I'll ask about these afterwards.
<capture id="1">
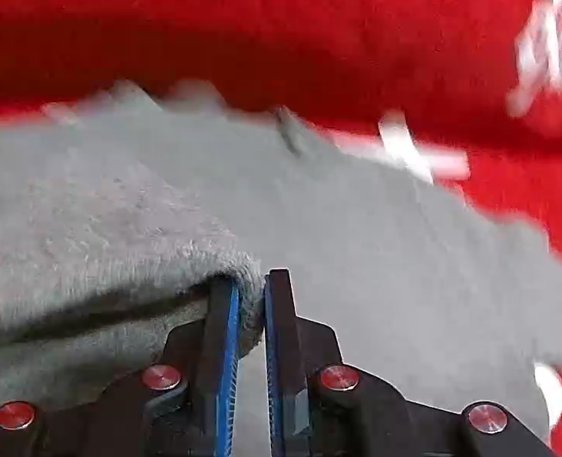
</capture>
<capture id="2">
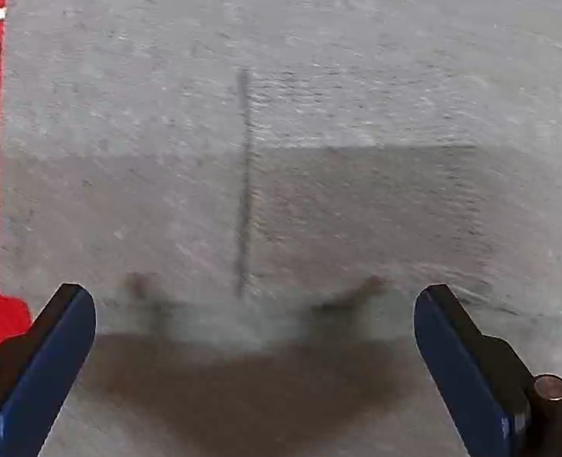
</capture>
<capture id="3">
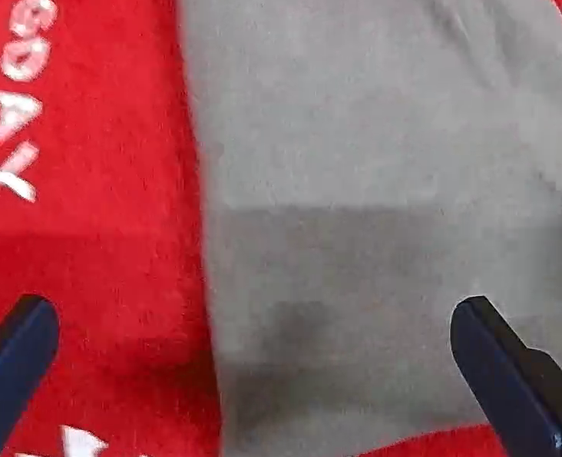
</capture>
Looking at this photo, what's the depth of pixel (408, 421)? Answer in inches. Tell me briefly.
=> The camera is 8 inches from pixel (408, 421).
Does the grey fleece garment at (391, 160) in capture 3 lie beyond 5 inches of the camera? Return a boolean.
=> true
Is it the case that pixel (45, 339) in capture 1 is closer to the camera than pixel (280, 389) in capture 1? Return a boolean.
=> false
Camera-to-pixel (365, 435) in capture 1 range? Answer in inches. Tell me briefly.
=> Depth: 3 inches.
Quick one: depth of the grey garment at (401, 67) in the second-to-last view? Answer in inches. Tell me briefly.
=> Maybe 7 inches.
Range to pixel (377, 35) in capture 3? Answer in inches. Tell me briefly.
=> 8 inches.
